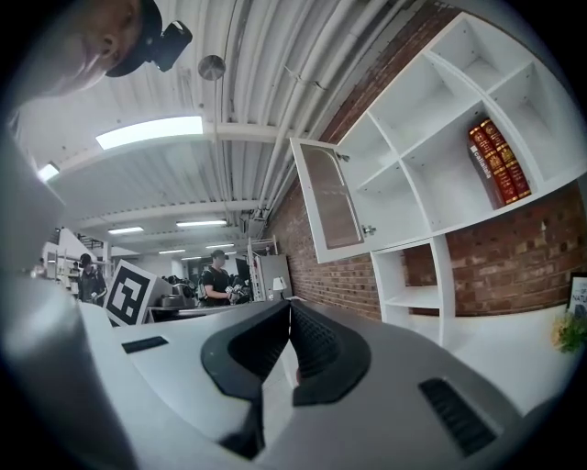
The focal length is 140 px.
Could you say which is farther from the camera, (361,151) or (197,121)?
(197,121)

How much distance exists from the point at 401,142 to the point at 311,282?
1.772m

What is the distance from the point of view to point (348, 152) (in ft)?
2.472

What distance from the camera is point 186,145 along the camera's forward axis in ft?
4.470

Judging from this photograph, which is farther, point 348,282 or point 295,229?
point 295,229

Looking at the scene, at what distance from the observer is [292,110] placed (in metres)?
0.983

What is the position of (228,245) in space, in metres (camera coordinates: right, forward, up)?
(-1.910, 3.895, -0.370)

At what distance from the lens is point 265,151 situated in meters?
1.846

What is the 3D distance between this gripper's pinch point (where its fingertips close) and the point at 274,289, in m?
2.056

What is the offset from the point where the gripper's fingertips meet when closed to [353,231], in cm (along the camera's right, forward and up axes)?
(28.2, 49.3, 5.9)

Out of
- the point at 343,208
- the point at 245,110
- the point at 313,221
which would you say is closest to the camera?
the point at 313,221

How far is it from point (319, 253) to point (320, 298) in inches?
54.64

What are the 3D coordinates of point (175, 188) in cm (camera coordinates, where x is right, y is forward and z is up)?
(-220.8, 208.1, 83.7)

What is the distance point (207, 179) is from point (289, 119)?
1.813 meters

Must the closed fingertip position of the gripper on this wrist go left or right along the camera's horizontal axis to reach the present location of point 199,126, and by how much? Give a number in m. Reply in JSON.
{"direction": "left", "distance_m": 0.823}

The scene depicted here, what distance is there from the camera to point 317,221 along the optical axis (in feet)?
1.822

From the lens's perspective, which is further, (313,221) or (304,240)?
(304,240)

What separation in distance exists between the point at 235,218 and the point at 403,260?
12.062 ft

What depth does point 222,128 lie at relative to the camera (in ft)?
4.040

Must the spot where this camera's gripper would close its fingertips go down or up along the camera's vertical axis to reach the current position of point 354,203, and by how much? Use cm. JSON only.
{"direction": "up", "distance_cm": 20.1}

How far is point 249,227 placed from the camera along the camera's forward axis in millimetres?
3678

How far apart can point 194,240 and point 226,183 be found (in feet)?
8.235

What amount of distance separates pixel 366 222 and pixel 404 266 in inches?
16.60

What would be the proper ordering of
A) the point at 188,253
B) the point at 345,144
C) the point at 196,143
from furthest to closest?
the point at 188,253 > the point at 196,143 > the point at 345,144

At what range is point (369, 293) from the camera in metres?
0.978

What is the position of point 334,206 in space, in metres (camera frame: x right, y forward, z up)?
(0.187, 0.605, 0.122)

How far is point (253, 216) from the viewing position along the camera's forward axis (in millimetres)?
3283
